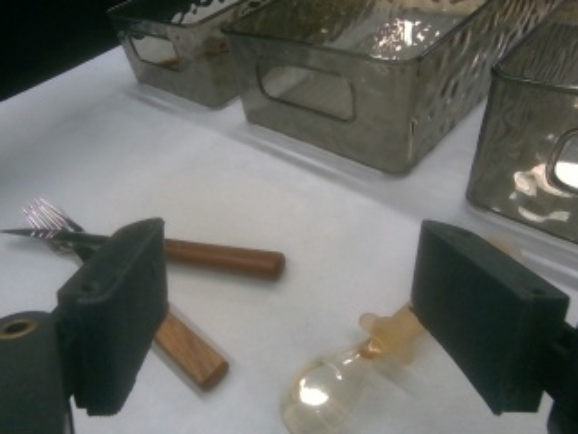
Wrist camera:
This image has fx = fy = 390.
closest to lens, the spot at pixel (230, 369) or the spot at pixel (488, 340) - the spot at pixel (488, 340)
estimated depth of the spot at pixel (82, 313) - 2.4 inches
the spot at pixel (573, 364) observed depth - 2.6 inches
